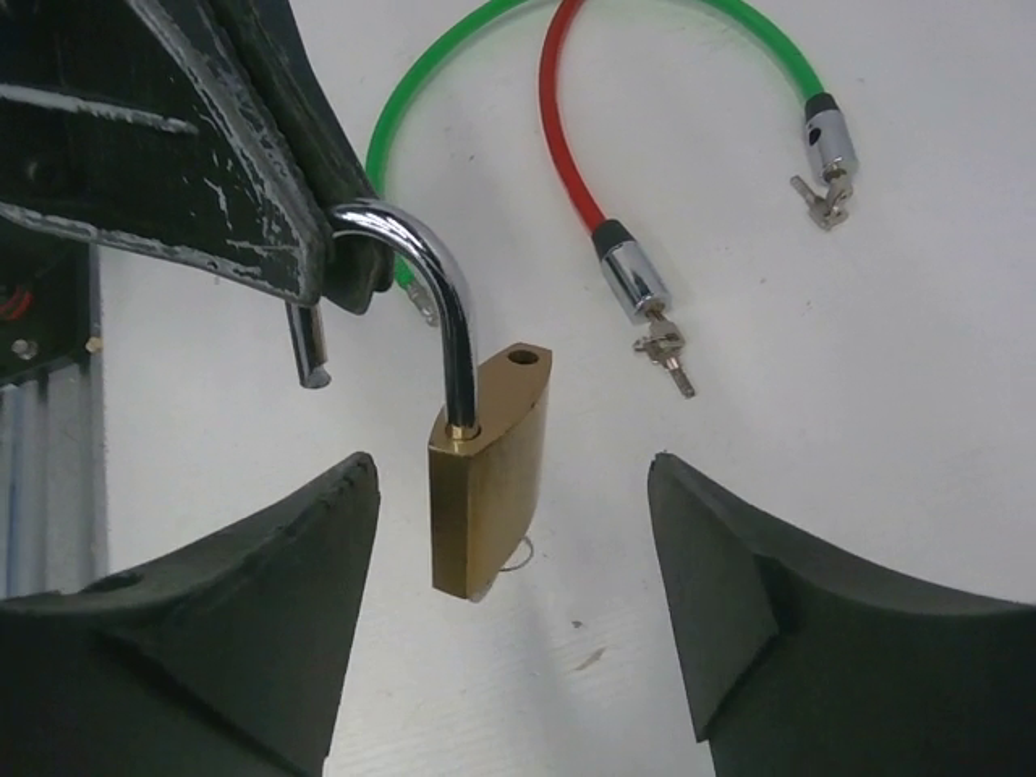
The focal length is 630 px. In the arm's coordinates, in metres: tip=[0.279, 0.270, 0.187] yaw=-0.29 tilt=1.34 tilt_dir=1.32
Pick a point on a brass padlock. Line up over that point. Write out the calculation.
Brass padlock: at (491, 424)
Where the gripper would land: (514, 467)
Error right in the picture ≈ 0.001 m
Error up in the picture ≈ -0.002 m
Picture right, in the arm's axes = (cos(yaw), sin(yaw)) = (cos(-0.29), sin(-0.29)) = (0.958, -0.286)
Picture up, in the arm's axes = (-sin(yaw), cos(yaw)) = (0.286, 0.958)
Move = error right × picture right + error up × picture up = 0.001 × (0.958, -0.286) + (-0.002) × (0.286, 0.958) = (0.000, -0.002) m
Target = tip + move = (0.279, 0.270) + (0.000, -0.002) = (0.279, 0.268) m
Length of the move = √(0.000² + (-0.002)²) = 0.002 m
Already lined up (within 0.02 m)? 0.002 < 0.02, so yes
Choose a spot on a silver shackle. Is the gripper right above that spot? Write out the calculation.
Silver shackle: at (376, 219)
Where the gripper would land: (514, 467)
Error right in the picture ≈ -0.011 m
Error up in the picture ≈ 0.021 m
Picture right, in the arm's axes = (cos(yaw), sin(yaw)) = (cos(-0.29), sin(-0.29)) = (0.958, -0.286)
Picture up, in the arm's axes = (-sin(yaw), cos(yaw)) = (0.286, 0.958)
Move = error right × picture right + error up × picture up = -0.011 × (0.958, -0.286) + 0.021 × (0.286, 0.958) = (-0.005, 0.023) m
Target = tip + move = (0.279, 0.270) + (-0.005, 0.023) = (0.274, 0.293) m
Length of the move = √((-0.005)² + 0.023²) = 0.024 m
Lined up (within 0.02 m)? 0.024 ≥ 0.02, so no
